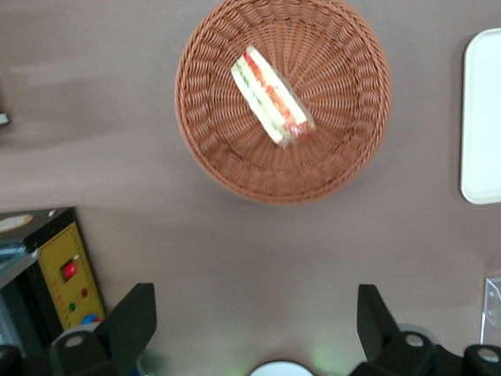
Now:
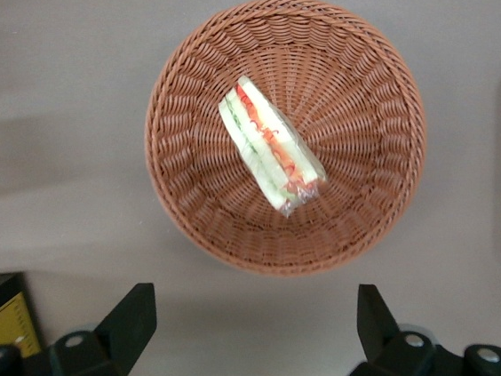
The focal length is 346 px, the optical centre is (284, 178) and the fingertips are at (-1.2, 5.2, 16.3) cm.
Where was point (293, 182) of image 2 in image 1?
[289, 124]
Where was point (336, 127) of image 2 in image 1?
[323, 87]
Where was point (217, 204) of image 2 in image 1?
[229, 150]
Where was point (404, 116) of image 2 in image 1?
[375, 77]
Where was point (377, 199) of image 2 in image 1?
[355, 144]
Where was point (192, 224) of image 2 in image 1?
[210, 163]
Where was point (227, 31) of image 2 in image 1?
[238, 10]
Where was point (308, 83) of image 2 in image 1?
[301, 51]
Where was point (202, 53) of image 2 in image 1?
[218, 27]
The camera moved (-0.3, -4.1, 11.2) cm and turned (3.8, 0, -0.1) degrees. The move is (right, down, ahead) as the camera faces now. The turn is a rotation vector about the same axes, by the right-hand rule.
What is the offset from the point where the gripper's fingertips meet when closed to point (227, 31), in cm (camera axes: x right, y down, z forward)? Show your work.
In image 1: (238, 10)
Lens distortion: small, but the shift is too small to rely on once the turn is undone
Estimated depth ~ 33.7 cm
Right of the camera ~ -5.6 cm
Down from the camera ~ -14.5 cm
Offset = (right, down, depth) - fingertips = (-5.6, -14.5, 33.7) - (-1.2, 5.2, 16.3) = (-4.4, -19.7, 17.4) cm
Would the fingertips close on that exact spot? no
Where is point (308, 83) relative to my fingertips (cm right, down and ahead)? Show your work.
In image 1: (301, 51)
Lens distortion: small
With the camera's turn undone = (301, 51) rotated by (-3.8, 0, 0.1) degrees = (301, 76)
Parallax in x = 301 - 308 = -7 px, too small to triangulate
Estimated depth ~ 37.8 cm
Right of the camera = (x - centre x) * depth / focal length = (308 - 284) * 37.8 / 346 = 2.6 cm
Down from the camera = (y - centre y) * depth / focal length = (83 - 178) * 37.8 / 346 = -10.4 cm
Offset = (right, down, depth) - fingertips = (2.6, -10.4, 37.8) - (-1.2, 5.2, 16.3) = (3.8, -15.6, 21.5) cm
Would the fingertips close on that exact spot? no
